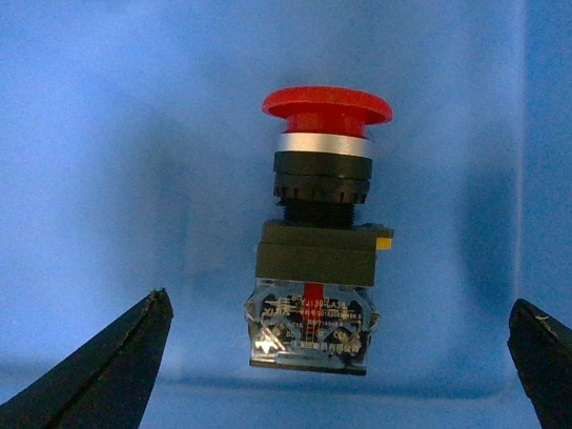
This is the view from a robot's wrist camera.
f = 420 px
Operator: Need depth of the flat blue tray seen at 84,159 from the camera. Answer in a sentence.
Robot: The flat blue tray seen at 84,159 lies at roughly 14.7 cm from the camera.
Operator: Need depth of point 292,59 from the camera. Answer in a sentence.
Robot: Point 292,59 lies at roughly 14.2 cm from the camera.
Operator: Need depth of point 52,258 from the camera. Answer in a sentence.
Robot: Point 52,258 lies at roughly 14.7 cm from the camera.
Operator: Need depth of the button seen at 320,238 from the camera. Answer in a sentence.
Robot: The button seen at 320,238 lies at roughly 11.3 cm from the camera.
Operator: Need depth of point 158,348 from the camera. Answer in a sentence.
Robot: Point 158,348 lies at roughly 9.7 cm from the camera.
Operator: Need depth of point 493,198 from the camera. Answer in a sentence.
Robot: Point 493,198 lies at roughly 13.8 cm from the camera.
